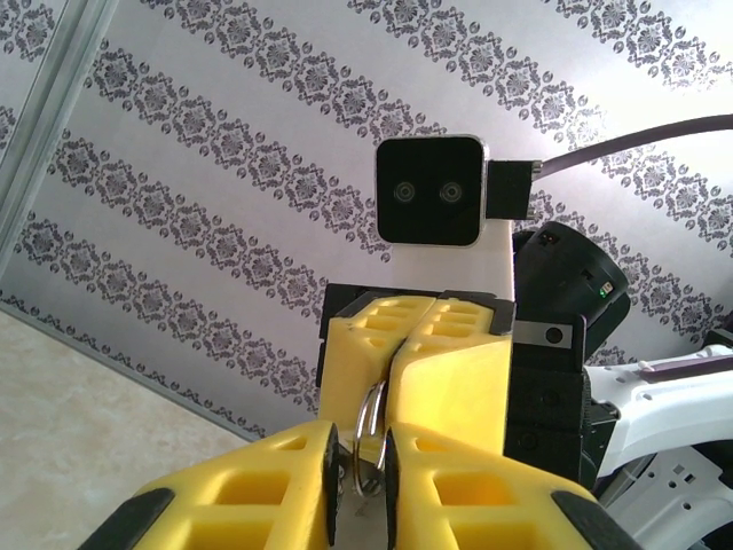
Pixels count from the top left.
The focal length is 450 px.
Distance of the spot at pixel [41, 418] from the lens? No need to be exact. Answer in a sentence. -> The camera is 48 cm from the spot at pixel [41, 418].
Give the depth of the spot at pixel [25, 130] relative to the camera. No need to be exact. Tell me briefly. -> Approximately 60 cm.
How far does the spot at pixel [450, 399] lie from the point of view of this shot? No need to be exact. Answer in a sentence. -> The spot at pixel [450, 399] sits about 10 cm away.
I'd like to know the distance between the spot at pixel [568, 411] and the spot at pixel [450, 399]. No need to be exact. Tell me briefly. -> Somewhere around 8 cm.
